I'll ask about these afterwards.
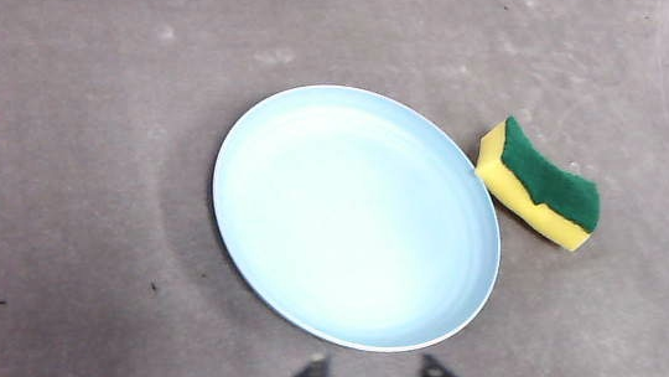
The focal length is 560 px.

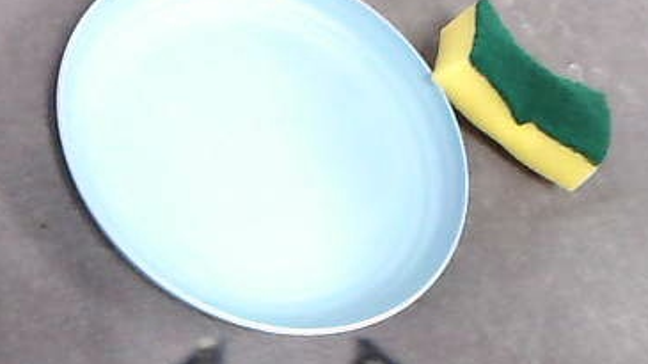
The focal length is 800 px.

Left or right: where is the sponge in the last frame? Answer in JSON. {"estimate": "right"}
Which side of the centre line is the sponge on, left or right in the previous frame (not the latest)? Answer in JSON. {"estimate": "right"}
